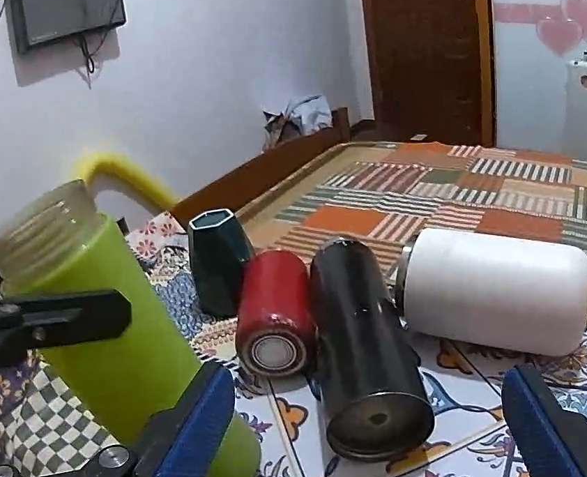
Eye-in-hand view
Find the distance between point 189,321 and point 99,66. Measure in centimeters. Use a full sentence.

Taking depth into account, point 189,321 and point 99,66 are 126.7 centimeters apart.

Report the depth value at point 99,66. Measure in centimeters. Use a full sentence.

The z-distance from the camera to point 99,66 is 131.3 centimeters.

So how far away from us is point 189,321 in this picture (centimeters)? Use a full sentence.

The range from the camera to point 189,321 is 41.6 centimeters.

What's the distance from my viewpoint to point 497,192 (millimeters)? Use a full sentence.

From where the picture was taken, point 497,192 is about 963 millimeters away.

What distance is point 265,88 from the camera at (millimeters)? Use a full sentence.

Point 265,88 lies at roughly 2096 millimeters from the camera.

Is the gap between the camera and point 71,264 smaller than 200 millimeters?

yep

